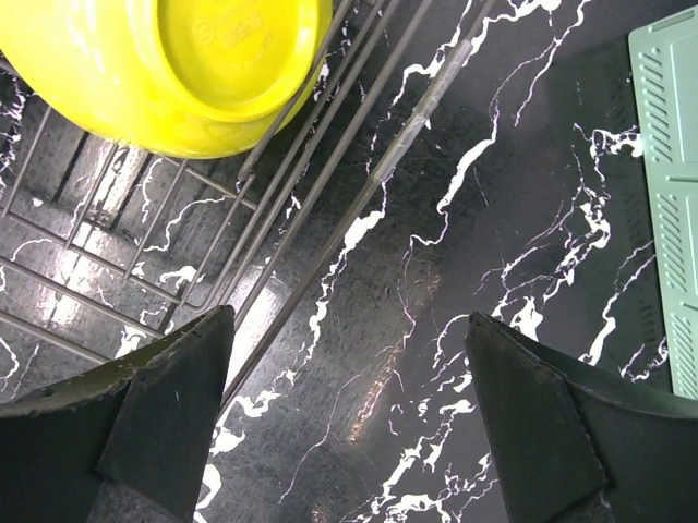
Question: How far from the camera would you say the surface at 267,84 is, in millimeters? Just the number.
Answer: 138

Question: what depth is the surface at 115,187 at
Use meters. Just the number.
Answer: 0.221

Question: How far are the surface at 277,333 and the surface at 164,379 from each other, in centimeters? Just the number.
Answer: 14.4

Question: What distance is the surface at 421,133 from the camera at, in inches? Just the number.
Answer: 9.2

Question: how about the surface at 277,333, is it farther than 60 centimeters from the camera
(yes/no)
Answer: no

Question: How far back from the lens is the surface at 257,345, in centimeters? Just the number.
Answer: 22.8

